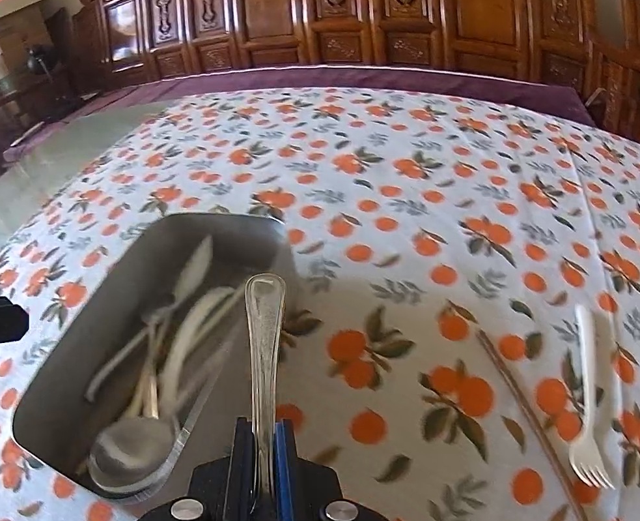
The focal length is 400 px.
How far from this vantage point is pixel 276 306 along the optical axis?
151mm

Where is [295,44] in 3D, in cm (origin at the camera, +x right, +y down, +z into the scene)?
(-5.6, -74.9, 124.2)

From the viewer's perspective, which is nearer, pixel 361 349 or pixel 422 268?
pixel 361 349

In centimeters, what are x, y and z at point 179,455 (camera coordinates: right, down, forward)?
(-6.2, 8.6, 15.5)

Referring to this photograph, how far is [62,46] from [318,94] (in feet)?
5.823

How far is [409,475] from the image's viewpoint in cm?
19.0

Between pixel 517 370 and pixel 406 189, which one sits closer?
pixel 517 370

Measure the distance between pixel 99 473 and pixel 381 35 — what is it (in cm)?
131.4

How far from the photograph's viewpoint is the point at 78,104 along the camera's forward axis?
4.819 feet

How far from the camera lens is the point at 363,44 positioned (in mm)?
1165

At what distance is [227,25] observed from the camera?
4.212 feet

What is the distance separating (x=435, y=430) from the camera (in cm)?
20.8

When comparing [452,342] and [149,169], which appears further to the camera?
[149,169]

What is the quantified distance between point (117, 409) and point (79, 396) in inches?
1.18

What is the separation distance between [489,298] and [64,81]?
201.8 centimetres

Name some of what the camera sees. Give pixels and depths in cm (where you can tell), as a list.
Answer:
- metal tray (159,231): 30.2 cm
- metal fork (262,336)

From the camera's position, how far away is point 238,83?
1.159 metres

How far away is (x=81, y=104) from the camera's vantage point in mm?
1470
